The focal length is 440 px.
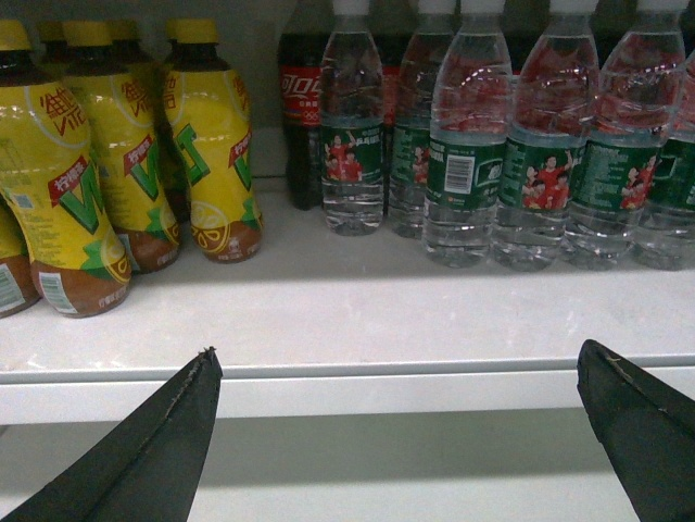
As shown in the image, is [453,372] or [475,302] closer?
[453,372]

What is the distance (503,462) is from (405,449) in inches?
4.45

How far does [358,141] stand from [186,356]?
0.804 ft

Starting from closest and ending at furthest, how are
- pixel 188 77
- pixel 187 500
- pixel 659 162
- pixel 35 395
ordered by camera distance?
pixel 187 500, pixel 35 395, pixel 188 77, pixel 659 162

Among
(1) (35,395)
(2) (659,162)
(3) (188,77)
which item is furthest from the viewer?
(2) (659,162)

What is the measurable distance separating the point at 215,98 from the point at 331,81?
11.0cm

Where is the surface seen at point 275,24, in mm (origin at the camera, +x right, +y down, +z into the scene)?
(-96, -281, 493)

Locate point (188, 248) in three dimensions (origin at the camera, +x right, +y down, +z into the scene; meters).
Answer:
(-0.175, -0.024, 0.444)

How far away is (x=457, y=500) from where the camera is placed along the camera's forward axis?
18.47 inches

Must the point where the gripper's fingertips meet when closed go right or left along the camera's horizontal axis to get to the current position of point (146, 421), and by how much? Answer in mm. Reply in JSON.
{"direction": "left", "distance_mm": 45}

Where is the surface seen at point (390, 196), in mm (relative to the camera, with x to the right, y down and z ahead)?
(32, -80, 463)

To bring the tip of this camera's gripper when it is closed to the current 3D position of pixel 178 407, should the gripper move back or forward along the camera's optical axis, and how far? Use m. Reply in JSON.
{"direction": "back", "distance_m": 0.022}

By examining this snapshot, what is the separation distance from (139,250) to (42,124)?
0.14 metres

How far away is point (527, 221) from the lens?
0.38 meters

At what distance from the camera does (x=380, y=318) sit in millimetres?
351

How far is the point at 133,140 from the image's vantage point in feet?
1.13

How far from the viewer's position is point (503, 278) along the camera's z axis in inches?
15.63

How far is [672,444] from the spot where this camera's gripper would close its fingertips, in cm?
5.2

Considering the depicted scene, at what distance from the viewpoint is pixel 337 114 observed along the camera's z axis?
409 millimetres

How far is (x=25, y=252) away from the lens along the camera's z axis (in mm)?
339

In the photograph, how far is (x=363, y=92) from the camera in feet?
1.31

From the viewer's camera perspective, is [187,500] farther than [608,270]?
No

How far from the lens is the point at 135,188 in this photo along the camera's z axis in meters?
0.36

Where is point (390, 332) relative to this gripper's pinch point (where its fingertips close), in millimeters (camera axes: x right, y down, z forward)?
(14, 23, 236)

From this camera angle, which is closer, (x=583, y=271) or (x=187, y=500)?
(x=187, y=500)

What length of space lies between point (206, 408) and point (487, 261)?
1.206ft

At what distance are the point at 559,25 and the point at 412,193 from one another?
0.604 feet
